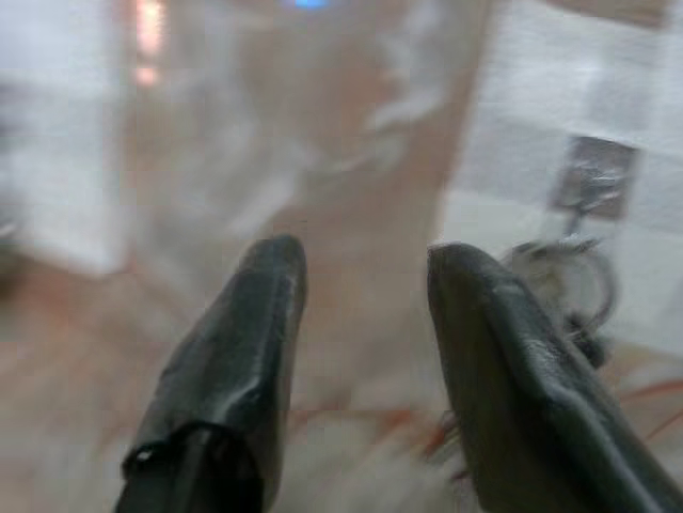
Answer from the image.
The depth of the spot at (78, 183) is 164 millimeters.
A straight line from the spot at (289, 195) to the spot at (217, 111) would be 39 millimeters long.
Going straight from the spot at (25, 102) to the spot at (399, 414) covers 187 millimeters.
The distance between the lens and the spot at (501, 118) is 146 millimeters.
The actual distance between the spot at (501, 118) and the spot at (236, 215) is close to 100 millimeters.
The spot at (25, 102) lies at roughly 157 millimeters from the camera.
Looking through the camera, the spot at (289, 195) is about 159 millimeters away.
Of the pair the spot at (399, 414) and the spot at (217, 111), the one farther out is the spot at (399, 414).
